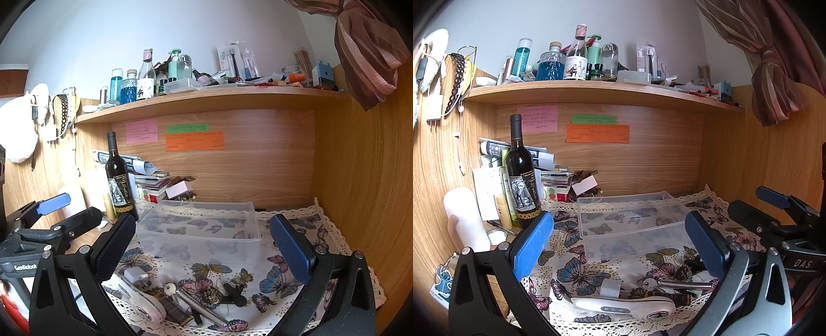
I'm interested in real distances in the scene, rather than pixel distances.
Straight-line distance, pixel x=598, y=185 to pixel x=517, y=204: 29 centimeters.
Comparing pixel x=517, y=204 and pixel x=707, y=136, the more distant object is pixel x=707, y=136.
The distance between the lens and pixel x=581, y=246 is 31 centimeters.
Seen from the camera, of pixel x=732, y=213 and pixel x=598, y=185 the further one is pixel x=598, y=185.
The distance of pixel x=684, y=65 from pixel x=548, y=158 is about 60 centimeters.
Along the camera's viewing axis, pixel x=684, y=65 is 50 centimeters out.
